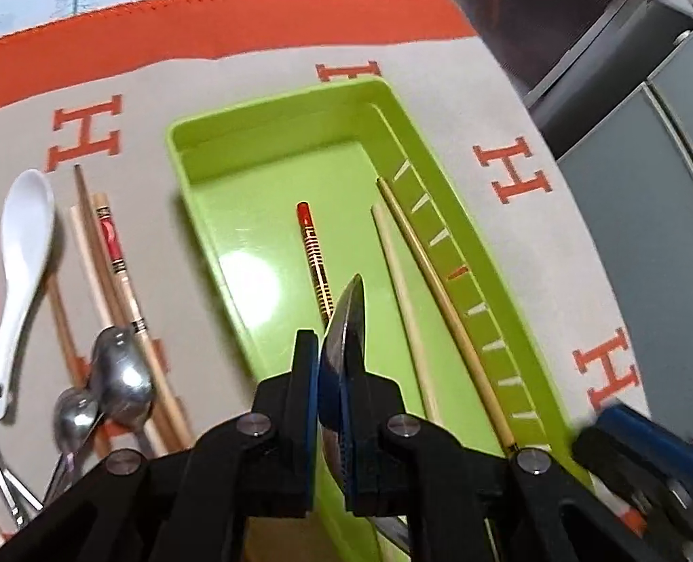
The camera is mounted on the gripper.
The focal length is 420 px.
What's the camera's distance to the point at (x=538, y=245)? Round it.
0.25 meters

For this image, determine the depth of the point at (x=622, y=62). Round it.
0.45 meters

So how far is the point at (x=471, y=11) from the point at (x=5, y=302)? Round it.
0.79 meters

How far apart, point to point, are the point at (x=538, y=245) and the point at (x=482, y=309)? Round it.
0.09 meters

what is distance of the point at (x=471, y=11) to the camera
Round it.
0.62 meters

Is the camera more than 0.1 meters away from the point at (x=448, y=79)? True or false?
true

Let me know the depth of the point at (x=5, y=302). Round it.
0.16 meters

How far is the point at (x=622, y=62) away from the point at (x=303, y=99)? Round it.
0.55 meters

